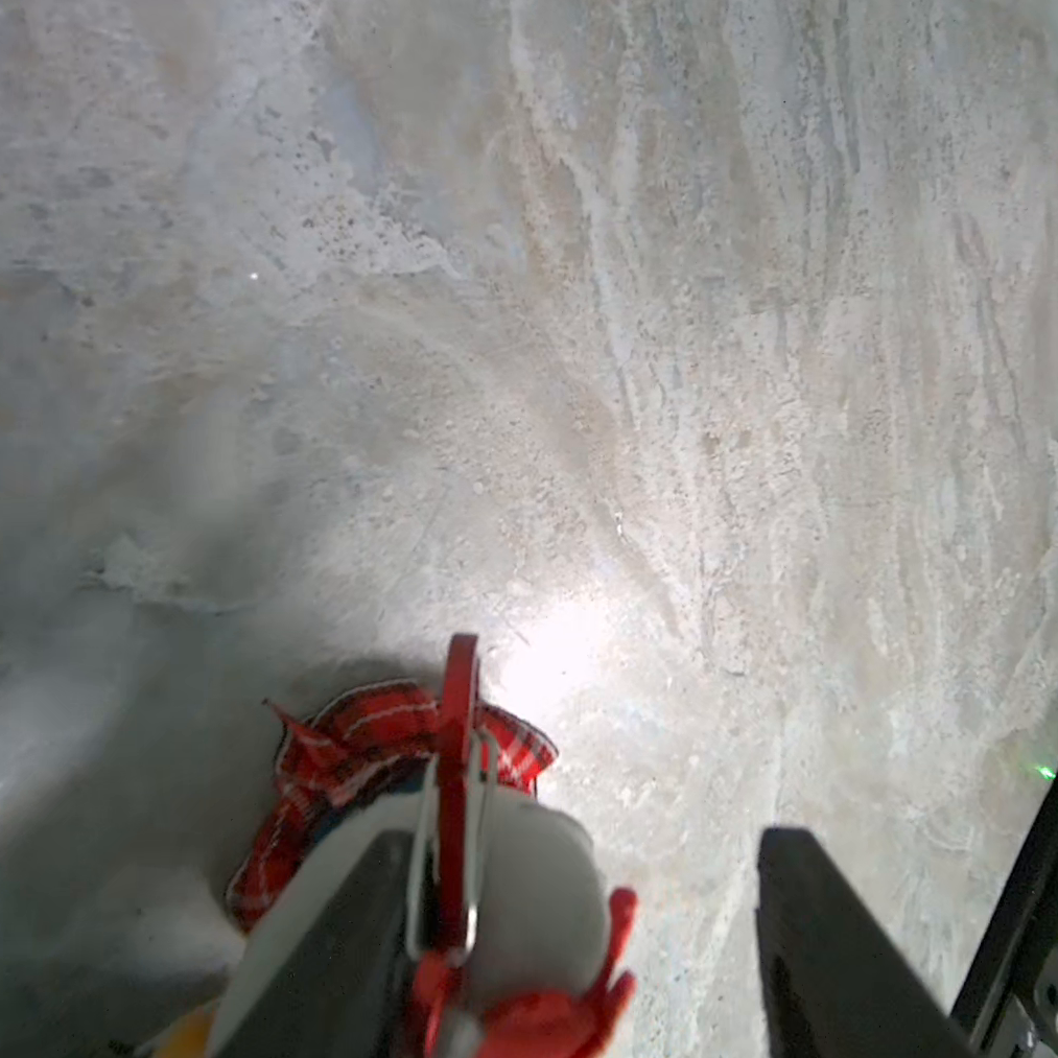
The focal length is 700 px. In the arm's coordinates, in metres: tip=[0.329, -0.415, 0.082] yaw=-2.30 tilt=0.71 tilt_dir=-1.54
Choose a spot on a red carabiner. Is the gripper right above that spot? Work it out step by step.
Red carabiner: at (457, 753)
Where the gripper would land: (437, 725)
Gap right in the picture: about -0.017 m (measured in the arm's xy plane; from this camera angle, the point appears right of the landing spot)
Gap up in the picture: about 0.016 m (measured in the arm's xy plane; from this camera angle, the point appears below the landing spot)
Picture right, in the arm's axes = (cos(yaw), sin(yaw)) = (cos(-2.30), sin(-2.30)) = (-0.666, -0.746)
Picture up, in the arm's axes = (-sin(yaw), cos(yaw)) = (0.746, -0.666)
Move = gap right * picture right + gap up * picture up = -0.017 * (-0.666, -0.746) + 0.016 * (0.746, -0.666) = (0.023, 0.002) m
Target = tip + move = (0.329, -0.415) + (0.023, 0.002) = (0.352, -0.413) m
Length of the move = sqrt(0.023^2 + 0.002^2) = 0.023 m
Lined up (within 0.02 m)? 0.023 >= 0.02, so no
